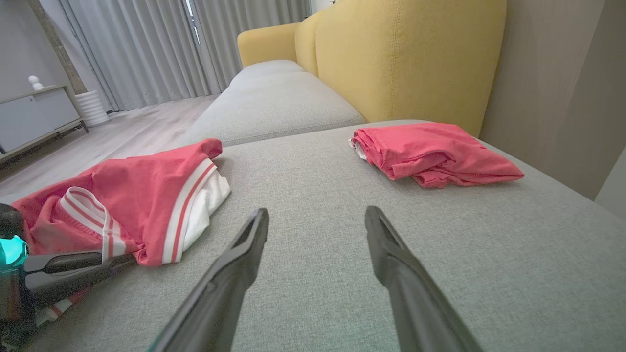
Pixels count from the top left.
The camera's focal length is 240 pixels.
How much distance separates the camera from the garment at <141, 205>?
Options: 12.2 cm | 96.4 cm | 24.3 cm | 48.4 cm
24.3 cm
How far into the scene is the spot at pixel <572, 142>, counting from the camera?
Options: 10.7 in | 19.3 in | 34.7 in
19.3 in
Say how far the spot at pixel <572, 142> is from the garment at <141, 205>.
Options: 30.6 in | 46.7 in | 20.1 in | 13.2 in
30.6 in
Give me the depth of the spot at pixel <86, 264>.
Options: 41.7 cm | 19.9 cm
19.9 cm
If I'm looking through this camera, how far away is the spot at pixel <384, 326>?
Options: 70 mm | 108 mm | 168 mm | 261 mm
168 mm
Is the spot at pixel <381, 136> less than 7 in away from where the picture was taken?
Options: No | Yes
No
